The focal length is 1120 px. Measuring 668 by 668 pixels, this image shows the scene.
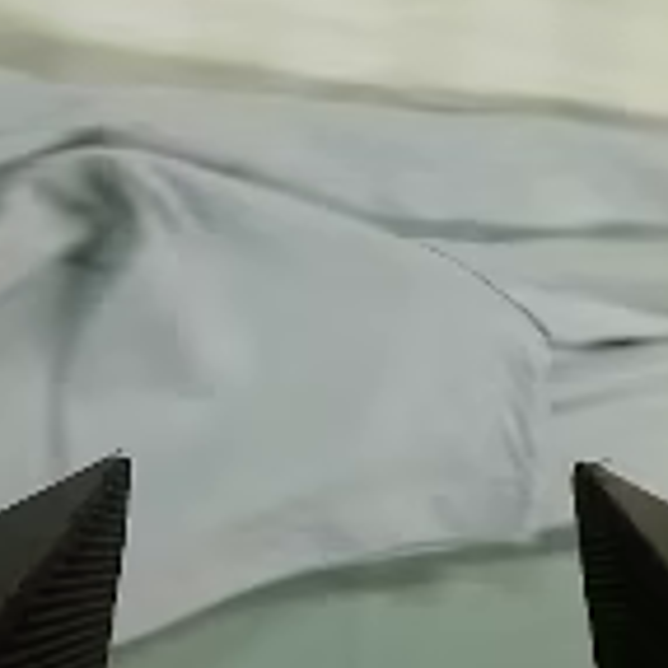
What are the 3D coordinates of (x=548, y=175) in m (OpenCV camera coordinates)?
(0.086, -0.063, 0.445)

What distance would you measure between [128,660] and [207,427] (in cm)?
8.1

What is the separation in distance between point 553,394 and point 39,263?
0.21 metres

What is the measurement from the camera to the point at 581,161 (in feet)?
1.49

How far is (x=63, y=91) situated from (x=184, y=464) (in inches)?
5.07

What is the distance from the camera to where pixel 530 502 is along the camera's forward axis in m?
0.45

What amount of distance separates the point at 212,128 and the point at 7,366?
105 mm

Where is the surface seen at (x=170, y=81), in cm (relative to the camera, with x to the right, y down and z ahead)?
(-5.4, -8.4, 37.5)

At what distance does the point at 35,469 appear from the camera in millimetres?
359

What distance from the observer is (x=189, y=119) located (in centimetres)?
37.9

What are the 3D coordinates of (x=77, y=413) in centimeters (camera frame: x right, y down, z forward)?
(-8.3, 2.6, 36.4)

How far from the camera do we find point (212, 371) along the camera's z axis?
1.262 ft

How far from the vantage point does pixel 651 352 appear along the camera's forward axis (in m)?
0.47

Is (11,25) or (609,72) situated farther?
(609,72)

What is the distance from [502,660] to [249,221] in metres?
0.20

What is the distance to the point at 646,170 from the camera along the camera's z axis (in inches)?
18.44

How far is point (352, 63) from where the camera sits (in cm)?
40.5

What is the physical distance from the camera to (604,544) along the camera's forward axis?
0.363 feet

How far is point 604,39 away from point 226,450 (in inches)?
9.02
